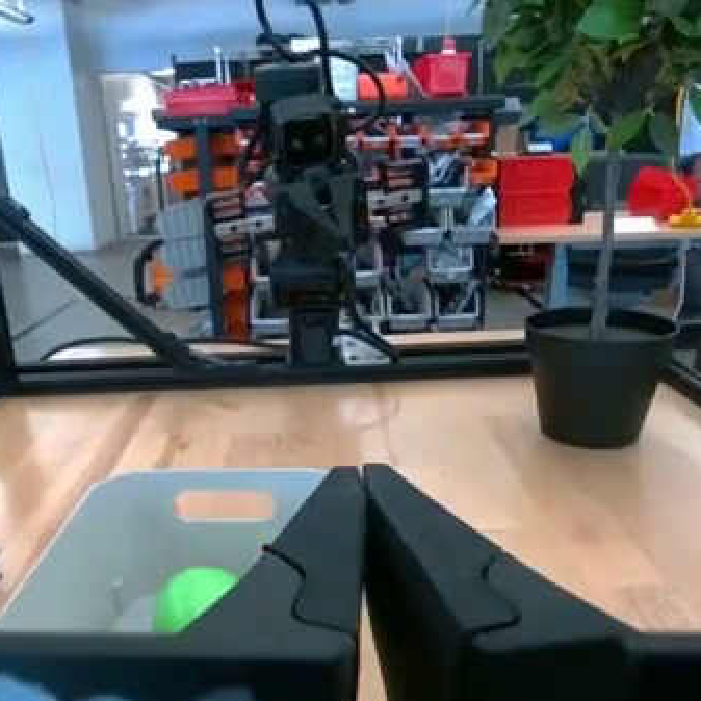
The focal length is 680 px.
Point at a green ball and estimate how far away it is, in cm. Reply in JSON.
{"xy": [198, 585], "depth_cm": 33.5}
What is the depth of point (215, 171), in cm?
272.7
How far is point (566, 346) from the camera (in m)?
0.529
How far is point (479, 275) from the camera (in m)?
2.328
